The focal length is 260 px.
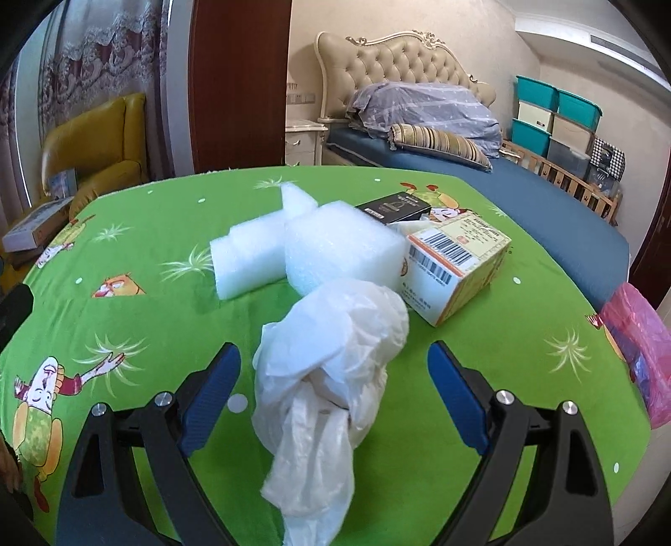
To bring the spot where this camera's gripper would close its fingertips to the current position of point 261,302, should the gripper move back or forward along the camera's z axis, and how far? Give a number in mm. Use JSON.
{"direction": "forward", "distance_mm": 57}

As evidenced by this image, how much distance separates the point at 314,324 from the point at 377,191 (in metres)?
0.310

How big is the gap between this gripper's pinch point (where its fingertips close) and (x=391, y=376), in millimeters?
46

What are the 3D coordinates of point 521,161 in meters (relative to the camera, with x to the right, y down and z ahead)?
(2.335, -1.444, 2.391)

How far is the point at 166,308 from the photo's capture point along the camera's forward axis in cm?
17.3

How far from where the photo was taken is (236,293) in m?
0.186

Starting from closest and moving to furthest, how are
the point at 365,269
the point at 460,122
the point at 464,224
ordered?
the point at 365,269, the point at 464,224, the point at 460,122

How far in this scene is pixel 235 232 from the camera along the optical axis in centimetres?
19.5

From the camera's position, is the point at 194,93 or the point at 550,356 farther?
the point at 194,93

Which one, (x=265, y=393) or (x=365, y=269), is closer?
(x=265, y=393)

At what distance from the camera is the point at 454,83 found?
5.640 feet

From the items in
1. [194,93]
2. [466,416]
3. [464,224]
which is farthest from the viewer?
[194,93]

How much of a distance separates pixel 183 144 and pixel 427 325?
152.3 cm

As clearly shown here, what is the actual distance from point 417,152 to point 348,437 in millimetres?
1322

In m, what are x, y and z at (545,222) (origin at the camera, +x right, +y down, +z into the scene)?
(0.791, -0.205, 0.717)

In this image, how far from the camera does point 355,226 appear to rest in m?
0.155

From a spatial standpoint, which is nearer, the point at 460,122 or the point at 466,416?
the point at 466,416

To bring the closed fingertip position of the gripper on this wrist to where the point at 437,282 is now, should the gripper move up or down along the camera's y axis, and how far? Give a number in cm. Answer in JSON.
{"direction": "up", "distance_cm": 3.3}

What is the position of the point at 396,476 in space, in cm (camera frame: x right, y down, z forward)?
(3.1, 10.2, 10.1)

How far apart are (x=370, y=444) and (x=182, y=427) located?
0.095 m

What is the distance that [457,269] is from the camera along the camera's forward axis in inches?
5.95

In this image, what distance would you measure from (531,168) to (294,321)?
3528 millimetres

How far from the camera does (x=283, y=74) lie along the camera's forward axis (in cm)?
53.3

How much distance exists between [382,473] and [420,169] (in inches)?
45.00

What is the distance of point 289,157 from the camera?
4.834ft

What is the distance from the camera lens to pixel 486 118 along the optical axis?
1465 mm

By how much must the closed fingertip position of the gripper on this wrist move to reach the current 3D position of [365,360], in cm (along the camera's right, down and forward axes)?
(1.0, -0.6, -3.8)
